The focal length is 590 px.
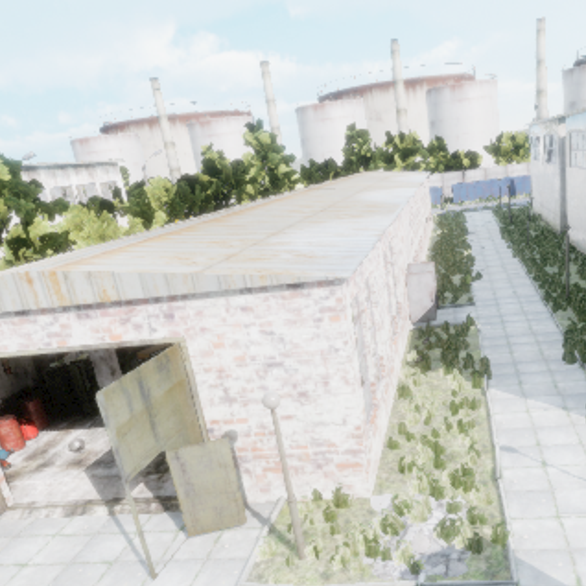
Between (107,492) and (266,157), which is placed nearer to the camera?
(107,492)

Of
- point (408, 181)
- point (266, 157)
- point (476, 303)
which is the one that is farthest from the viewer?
point (266, 157)

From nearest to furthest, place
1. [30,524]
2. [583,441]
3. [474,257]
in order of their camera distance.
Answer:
[583,441] < [30,524] < [474,257]

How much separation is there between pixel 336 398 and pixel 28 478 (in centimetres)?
961

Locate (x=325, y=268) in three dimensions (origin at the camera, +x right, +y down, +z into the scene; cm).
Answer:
(73, -45, 1216)

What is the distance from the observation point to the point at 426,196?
49.9 metres

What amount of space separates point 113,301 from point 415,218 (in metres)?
24.2

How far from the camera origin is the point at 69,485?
1575 centimetres

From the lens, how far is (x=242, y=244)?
15.6 metres

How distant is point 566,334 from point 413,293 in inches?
283

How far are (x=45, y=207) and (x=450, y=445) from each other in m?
21.6

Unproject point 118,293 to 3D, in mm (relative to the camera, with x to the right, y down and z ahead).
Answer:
(-3386, 112, 12582)

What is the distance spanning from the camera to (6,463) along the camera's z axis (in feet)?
57.5

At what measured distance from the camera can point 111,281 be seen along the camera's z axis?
12556 millimetres

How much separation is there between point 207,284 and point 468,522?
697 centimetres

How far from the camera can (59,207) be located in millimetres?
29125

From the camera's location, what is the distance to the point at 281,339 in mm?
12198

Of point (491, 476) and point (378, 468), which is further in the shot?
point (378, 468)

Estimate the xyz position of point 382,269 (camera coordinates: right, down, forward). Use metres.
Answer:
(2.80, -0.63, 17.90)

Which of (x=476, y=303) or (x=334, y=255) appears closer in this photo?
(x=334, y=255)

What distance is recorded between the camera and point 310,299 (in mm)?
11835

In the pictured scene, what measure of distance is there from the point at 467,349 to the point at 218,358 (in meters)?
11.4

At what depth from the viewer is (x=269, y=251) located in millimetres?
14354
